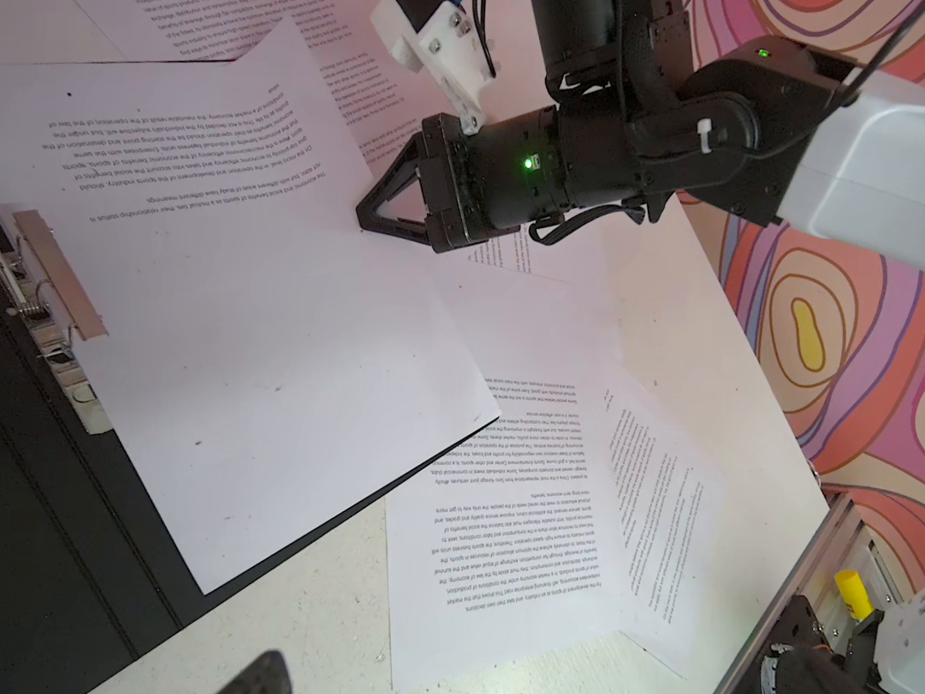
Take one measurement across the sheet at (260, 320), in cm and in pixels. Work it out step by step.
Real span ≈ 30.3 cm
Opposite edges: (121, 64), (359, 501)
Span in pixels = √((359 − 121)² + (501 − 64)²) = 498 px
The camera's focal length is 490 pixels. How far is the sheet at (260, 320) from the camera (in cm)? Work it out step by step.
Distance = focal length × real span ÷ span in pixels = 490 × 30.3 ÷ 498 = 29.8 cm
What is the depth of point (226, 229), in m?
0.320
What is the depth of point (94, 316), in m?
0.258
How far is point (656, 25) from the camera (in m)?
0.242
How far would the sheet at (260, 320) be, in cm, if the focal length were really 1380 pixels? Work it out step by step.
Distance = focal length × real span ÷ span in pixels = 1380 × 30.3 ÷ 498 = 84.0 cm
